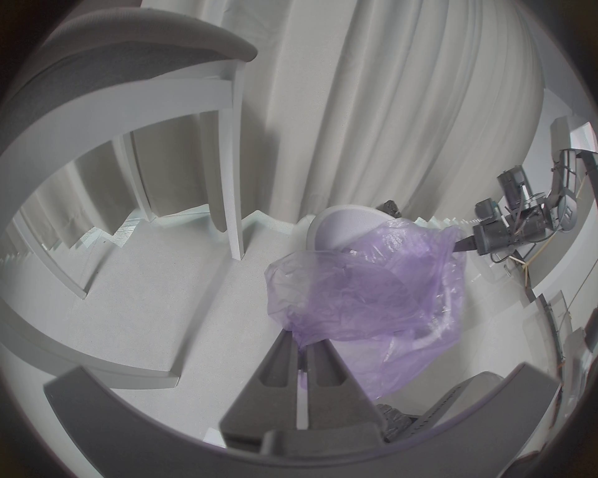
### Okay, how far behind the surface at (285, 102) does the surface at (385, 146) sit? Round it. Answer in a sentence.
The surface at (385, 146) sits 9 cm further back.

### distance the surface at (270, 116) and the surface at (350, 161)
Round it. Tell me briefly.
About 25 cm apart.

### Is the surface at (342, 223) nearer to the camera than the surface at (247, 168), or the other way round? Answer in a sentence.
The surface at (342, 223) is nearer the lens.

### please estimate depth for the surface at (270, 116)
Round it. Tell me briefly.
Approximately 34 cm.

